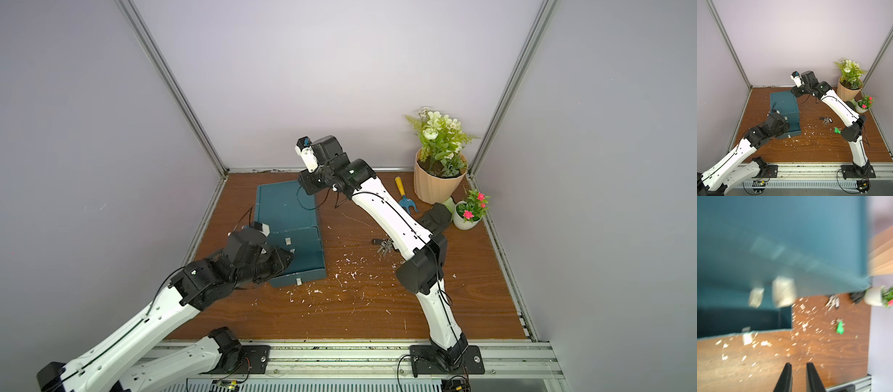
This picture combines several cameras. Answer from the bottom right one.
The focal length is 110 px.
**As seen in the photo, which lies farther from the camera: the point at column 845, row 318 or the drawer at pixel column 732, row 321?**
The point at column 845, row 318 is more distant.

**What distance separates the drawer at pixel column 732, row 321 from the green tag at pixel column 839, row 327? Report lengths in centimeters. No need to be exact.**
It's about 41 cm.

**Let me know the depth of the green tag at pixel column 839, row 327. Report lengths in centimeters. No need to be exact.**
Around 46 cm.

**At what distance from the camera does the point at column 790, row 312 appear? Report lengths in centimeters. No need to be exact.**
Roughly 28 cm.

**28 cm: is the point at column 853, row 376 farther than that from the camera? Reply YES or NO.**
YES.

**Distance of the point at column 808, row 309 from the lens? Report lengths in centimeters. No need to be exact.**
37 cm, roughly.

